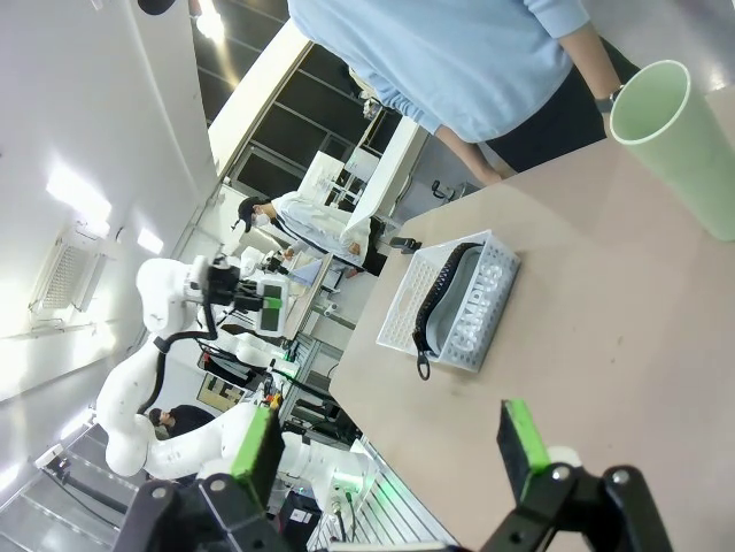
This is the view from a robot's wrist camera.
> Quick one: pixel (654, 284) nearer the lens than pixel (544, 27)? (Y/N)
Y
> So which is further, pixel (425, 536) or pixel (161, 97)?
pixel (161, 97)
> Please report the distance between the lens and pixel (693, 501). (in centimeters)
21.5 cm
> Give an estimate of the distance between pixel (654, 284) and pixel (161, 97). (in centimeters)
387.3 cm
